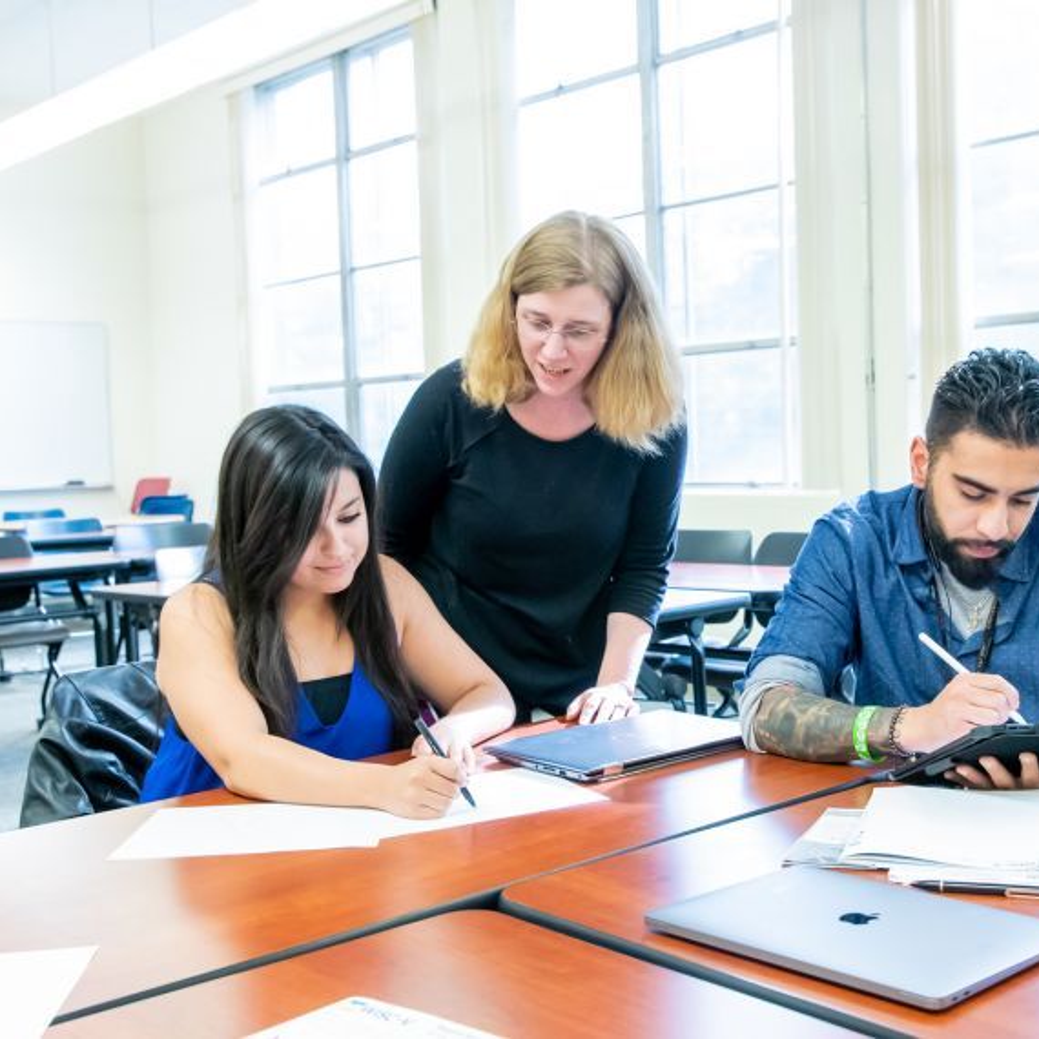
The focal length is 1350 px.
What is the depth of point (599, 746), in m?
1.77
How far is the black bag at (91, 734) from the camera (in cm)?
186.5
